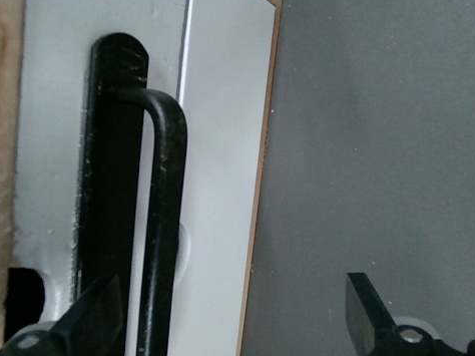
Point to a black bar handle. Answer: x=163, y=239
